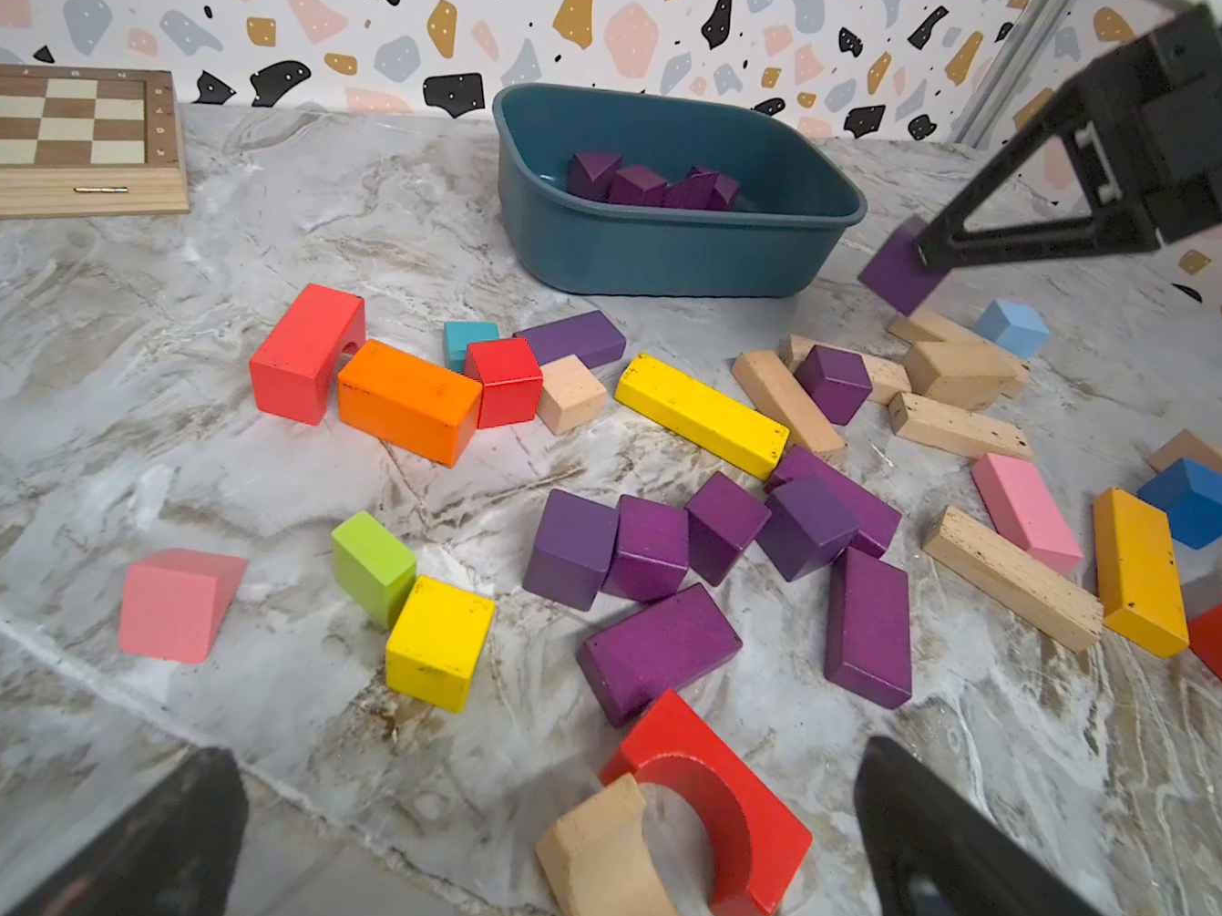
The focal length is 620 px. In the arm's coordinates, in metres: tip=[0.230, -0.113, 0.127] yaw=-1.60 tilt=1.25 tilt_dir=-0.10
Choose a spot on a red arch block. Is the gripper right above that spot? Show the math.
Red arch block: at (728, 806)
Where the gripper would land: (471, 910)
Gap right in the picture ≈ 0.074 m
Gap up in the picture ≈ 0.023 m
Picture right, in the arm's axes = (cos(yaw), sin(yaw)) = (cos(-1.60), sin(-1.60)) = (-0.029, -1.000)
Picture up, in the arm's axes = (-sin(yaw), cos(yaw)) = (1.000, -0.029)
Move = gap right × picture right + gap up × picture up = 0.074 × (-0.029, -1.000) + 0.023 × (1.000, -0.029) = (0.021, -0.075) m
New position = tip + move = (0.230, -0.113) + (0.021, -0.075) = (0.251, -0.188) m
Distance to move = √(0.021² + (-0.075)²) = 0.078 m
Lined up (within 0.02 m)? 0.078 ≥ 0.02, so no
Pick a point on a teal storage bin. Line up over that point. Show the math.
Teal storage bin: at (670, 256)
Where the gripper would land: (471, 910)
Gap right in the picture ≈ 0.092 m
Gap up in the picture ≈ 0.301 m
Picture right, in the arm's axes = (cos(yaw), sin(yaw)) = (cos(-1.60), sin(-1.60)) = (-0.029, -1.000)
Picture up, in the arm's axes = (-sin(yaw), cos(yaw)) = (1.000, -0.029)
Move = gap right × picture right + gap up × picture up = 0.092 × (-0.029, -1.000) + 0.301 × (1.000, -0.029) = (0.298, -0.101) m
New position = tip + move = (0.230, -0.113) + (0.298, -0.101) = (0.528, -0.214) m
Distance to move = √(0.298² + (-0.101)²) = 0.315 m
Lined up already (within 0.02 m)? 0.315 ≥ 0.02, so no
